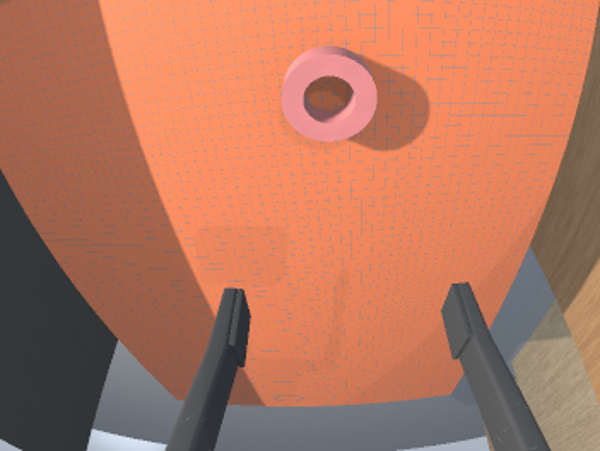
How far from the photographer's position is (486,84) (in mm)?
217

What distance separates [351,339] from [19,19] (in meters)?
0.470

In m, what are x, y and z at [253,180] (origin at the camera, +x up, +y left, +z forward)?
(0.034, 0.036, 0.282)

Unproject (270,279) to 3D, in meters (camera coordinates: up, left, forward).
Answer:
(-0.053, 0.029, 0.365)

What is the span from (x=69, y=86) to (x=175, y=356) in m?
0.404

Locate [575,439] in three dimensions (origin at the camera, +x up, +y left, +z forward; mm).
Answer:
(-1093, -1301, 1244)

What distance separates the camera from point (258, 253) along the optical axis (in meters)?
0.339

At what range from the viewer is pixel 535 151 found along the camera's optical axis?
0.821ft

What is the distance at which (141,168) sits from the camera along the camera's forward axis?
0.911 feet

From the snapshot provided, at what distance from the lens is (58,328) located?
1.881 ft

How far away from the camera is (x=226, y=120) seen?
0.811ft

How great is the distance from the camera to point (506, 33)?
7.49 inches

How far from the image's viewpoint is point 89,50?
0.687 ft

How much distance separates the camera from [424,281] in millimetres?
362
